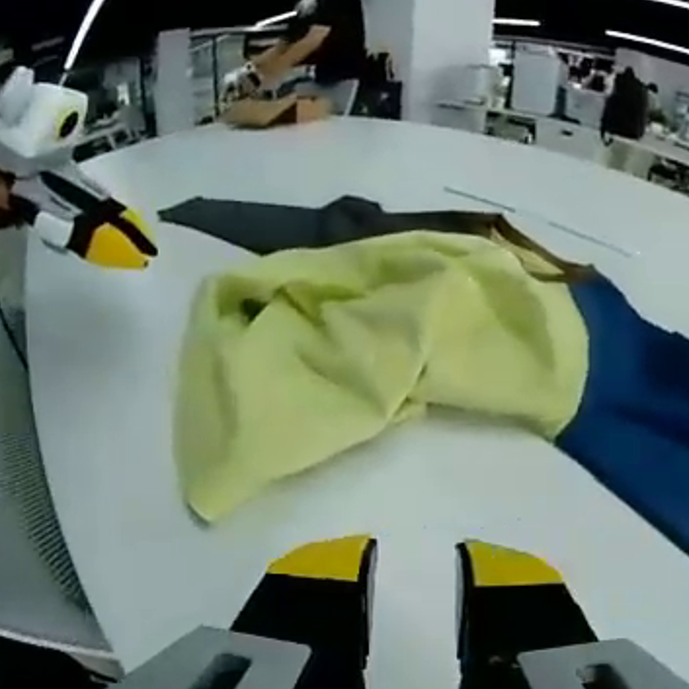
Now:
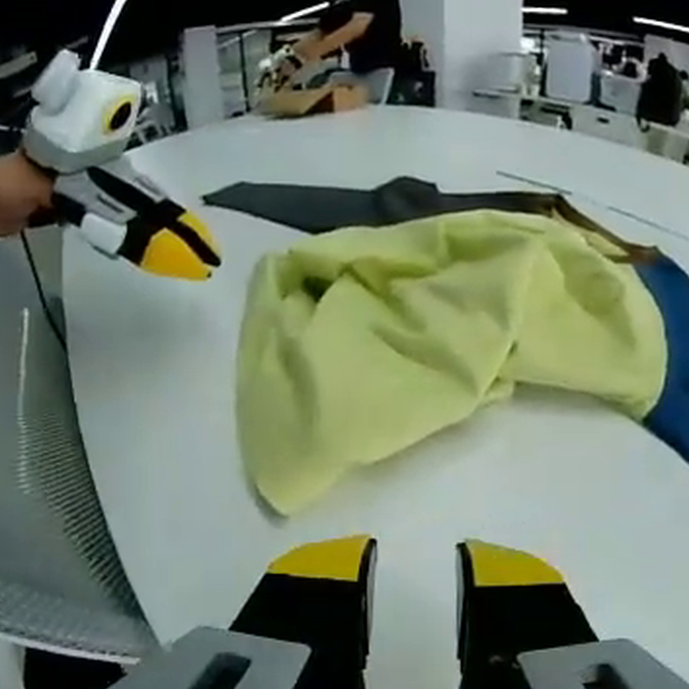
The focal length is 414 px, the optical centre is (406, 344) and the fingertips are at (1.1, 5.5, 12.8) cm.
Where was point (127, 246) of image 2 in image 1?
[74, 240]
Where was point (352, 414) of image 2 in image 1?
[271, 431]
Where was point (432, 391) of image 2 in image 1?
[345, 411]
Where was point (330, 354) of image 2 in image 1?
[256, 373]
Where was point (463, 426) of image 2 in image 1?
[374, 444]
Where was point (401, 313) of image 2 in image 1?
[325, 335]
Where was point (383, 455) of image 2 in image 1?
[294, 470]
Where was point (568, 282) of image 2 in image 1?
[492, 303]
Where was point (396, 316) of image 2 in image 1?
[321, 338]
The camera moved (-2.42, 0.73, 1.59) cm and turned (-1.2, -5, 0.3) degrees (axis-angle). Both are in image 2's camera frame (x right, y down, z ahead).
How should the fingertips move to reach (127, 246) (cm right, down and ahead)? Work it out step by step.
In image 1: (74, 240)
Lens distortion: too large to triangulate
Depth: about 21.7 cm
Right of the camera: about -17.9 cm
Down from the camera: about -6.3 cm
Offset = (right, down, depth) - fingertips = (-17.9, -6.3, 21.7) - (1.1, 5.5, 12.8) = (-19.0, -11.8, 8.9) cm
Between the fingers? no
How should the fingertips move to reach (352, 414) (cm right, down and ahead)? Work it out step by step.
In image 1: (271, 431)
Lens distortion: too large to triangulate
Depth: about 16.4 cm
Right of the camera = (x - centre x) * depth / focal length = (352 - 406) * 16.4 / 414 = -2.1 cm
Down from the camera = (y - centre y) * depth / focal length = (414 - 344) * 16.4 / 414 = 2.8 cm
Offset = (right, down, depth) - fingertips = (-2.1, 2.8, 16.4) - (1.1, 5.5, 12.8) = (-3.2, -2.7, 3.6) cm
Between the fingers? no
